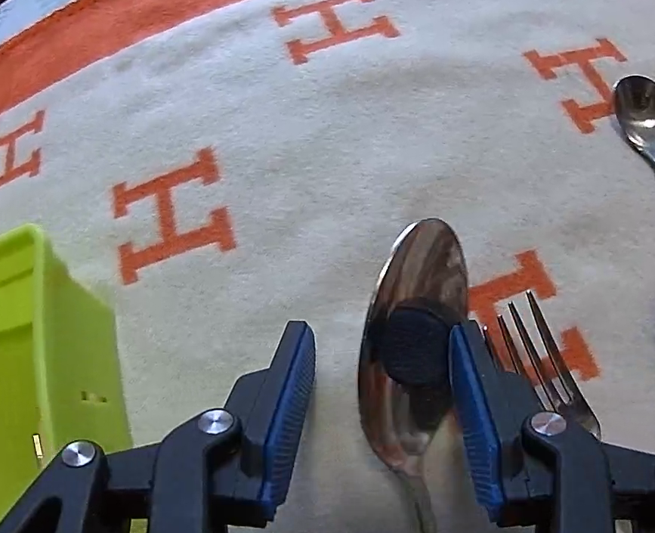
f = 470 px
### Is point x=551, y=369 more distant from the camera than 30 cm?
Nope.

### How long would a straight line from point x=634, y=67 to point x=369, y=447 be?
18.1 cm.

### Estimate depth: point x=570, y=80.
15.4 cm.

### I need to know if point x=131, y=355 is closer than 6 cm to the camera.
Nope.

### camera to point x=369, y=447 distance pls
12.5 cm.

